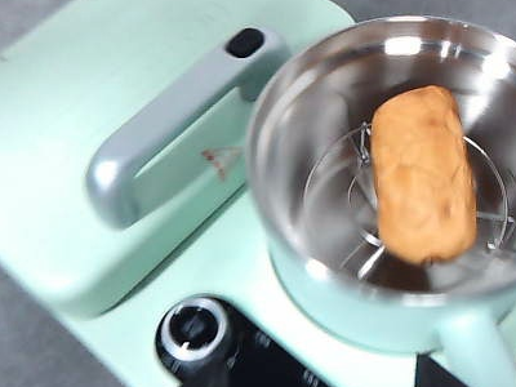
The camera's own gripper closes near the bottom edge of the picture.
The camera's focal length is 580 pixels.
The distance from the gripper fingertips to the lid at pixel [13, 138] is what? Measure in centimetres.
~28.7 centimetres
Quick one: lateral offset from the jaws to the orange-brown potato? Measure in centimetres.
right: 4.7 centimetres
How far is it, along the gripper's heading, from the fingertips to the orange-brown potato? Measure in centimetres.
~15.0 centimetres
